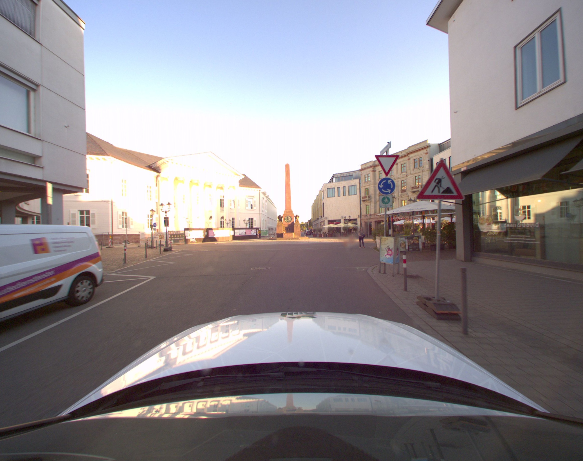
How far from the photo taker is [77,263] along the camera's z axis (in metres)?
4.83

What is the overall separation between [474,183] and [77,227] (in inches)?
487

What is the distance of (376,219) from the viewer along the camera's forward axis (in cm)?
4973

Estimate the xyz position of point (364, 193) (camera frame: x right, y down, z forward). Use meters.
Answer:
(16.76, -8.64, 52.80)

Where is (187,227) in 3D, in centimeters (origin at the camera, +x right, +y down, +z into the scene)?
(-2085, -26, 4188)

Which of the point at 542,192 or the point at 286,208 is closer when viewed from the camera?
the point at 542,192

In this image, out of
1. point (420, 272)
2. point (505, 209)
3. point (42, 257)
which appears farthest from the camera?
point (505, 209)

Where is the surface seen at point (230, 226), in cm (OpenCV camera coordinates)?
(-1619, -75, 5410)

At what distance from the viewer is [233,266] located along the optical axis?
30.6 feet

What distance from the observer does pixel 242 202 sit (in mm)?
57210

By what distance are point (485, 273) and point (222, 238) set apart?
4137 centimetres

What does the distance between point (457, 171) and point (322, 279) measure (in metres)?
8.13

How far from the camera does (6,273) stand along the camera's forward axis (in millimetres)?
3518

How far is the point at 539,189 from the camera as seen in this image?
7904mm

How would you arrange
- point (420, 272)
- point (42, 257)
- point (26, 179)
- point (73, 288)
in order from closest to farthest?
point (42, 257) < point (73, 288) < point (420, 272) < point (26, 179)

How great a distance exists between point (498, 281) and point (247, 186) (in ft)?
186

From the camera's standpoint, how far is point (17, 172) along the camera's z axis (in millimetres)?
7852

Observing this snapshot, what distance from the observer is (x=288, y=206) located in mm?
33666

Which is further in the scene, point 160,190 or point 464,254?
point 160,190

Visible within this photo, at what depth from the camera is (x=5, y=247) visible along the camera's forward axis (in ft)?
11.8

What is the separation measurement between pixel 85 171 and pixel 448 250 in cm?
1964

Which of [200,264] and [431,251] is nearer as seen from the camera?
[200,264]

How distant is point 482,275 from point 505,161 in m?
4.28
